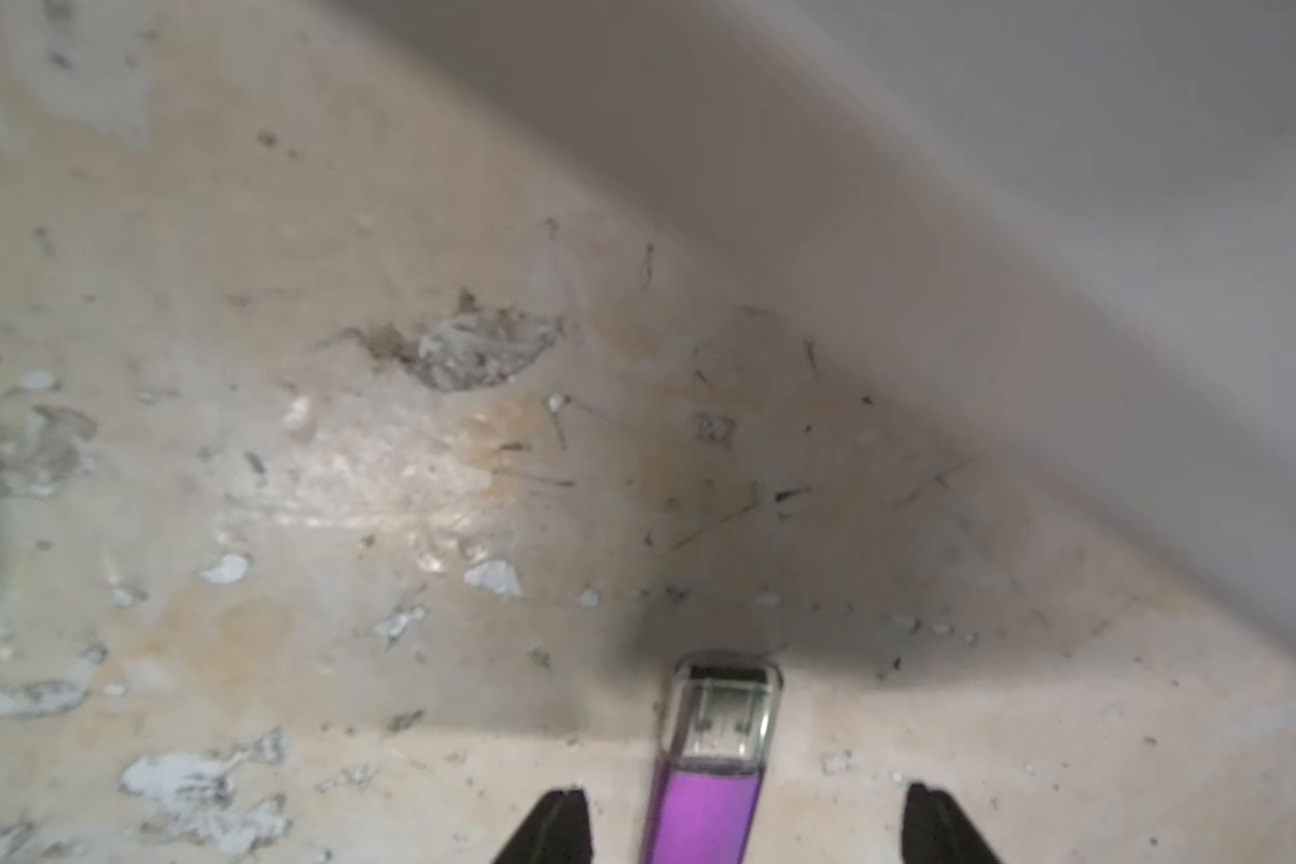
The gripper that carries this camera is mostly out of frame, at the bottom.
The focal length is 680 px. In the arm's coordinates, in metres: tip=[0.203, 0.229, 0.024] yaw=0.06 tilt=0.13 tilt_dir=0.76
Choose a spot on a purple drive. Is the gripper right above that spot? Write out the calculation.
Purple drive: pixel (726, 690)
Where the gripper would land: (717, 771)
Error right in the image ≈ 0.002 m
Error up in the image ≈ 0.013 m
Image right, in the arm's axes = (cos(yaw), sin(yaw)) = (cos(0.06), sin(0.06)) = (0.998, 0.060)
Image up, in the arm's axes = (-sin(yaw), cos(yaw)) = (-0.060, 0.998)
Move = error right * image right + error up * image up = 0.002 * (0.998, 0.060) + 0.013 * (-0.060, 0.998) = (0.001, 0.013) m
Target = tip + move = (0.203, 0.229) + (0.001, 0.013) = (0.204, 0.242) m
Distance to move = sqrt(0.001^2 + 0.013^2) = 0.013 m
Lined up (within 0.02 m)? 0.013 < 0.02, so yes
